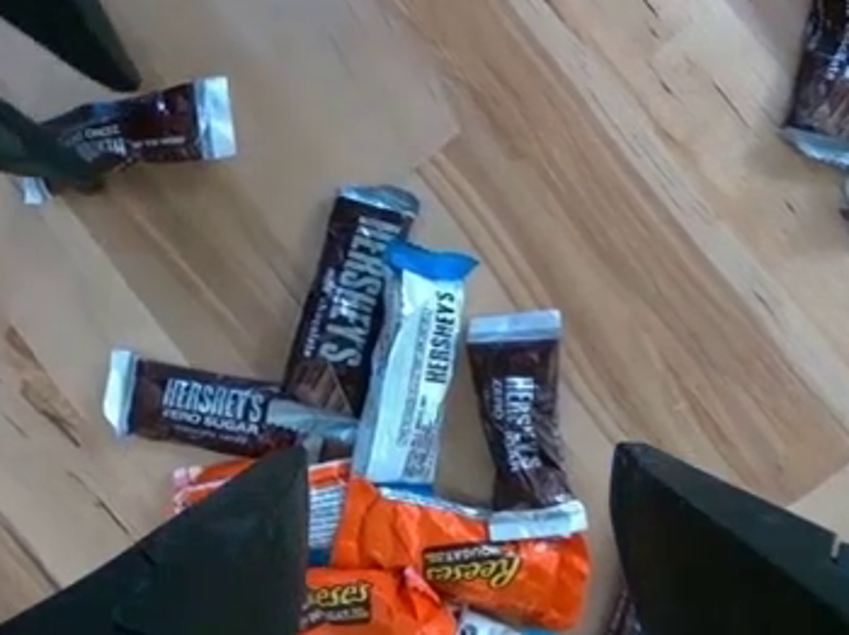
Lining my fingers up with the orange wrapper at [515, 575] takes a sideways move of 1.1 in right.
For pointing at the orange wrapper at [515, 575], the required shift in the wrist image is down.
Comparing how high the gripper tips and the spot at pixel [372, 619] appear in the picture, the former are higher.
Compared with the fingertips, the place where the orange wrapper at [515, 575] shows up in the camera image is lower.
